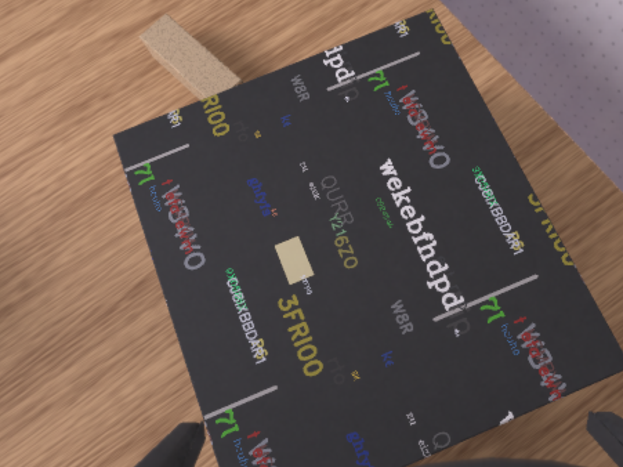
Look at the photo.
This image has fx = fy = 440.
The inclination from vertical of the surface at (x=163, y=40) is 90°.
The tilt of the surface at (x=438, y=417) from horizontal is 0°.
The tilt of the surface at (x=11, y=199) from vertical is 90°.
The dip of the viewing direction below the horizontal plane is 72°.
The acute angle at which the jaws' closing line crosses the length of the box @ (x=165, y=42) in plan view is 45°.
